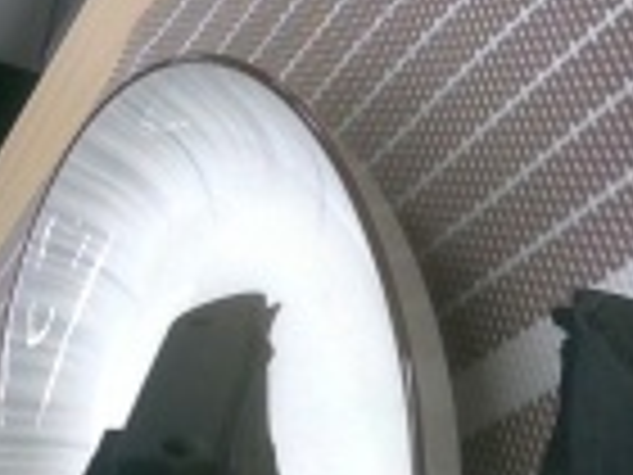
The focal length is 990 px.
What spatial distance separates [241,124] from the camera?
0.213 metres

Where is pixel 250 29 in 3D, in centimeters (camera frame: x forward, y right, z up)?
(25.2, -1.6, 5.2)

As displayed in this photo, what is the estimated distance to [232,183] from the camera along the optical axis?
22.8 cm

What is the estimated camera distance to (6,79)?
132.7cm

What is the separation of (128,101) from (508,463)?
122 millimetres

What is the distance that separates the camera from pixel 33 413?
276 mm

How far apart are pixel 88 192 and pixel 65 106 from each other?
0.104 meters

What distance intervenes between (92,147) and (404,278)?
117 millimetres

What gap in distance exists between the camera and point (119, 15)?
0.319 meters

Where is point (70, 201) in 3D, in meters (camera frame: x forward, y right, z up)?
(0.261, -0.065, 0.009)

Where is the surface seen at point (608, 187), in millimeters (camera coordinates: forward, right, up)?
(157, 47, 8)

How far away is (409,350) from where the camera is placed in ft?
0.466

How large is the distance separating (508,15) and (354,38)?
45mm

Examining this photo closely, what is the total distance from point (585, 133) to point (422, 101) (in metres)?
0.042

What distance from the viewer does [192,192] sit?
0.239 metres

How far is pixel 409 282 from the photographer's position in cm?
15.9

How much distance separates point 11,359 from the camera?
0.281m
